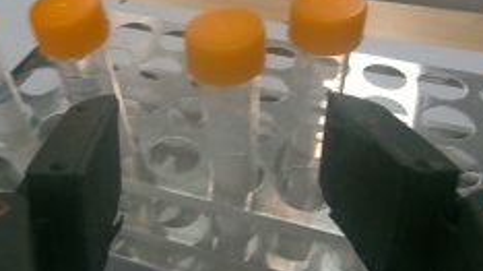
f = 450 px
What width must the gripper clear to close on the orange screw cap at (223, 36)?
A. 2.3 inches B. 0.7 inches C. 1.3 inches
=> B
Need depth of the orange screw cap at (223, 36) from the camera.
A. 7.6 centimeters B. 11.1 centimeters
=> B
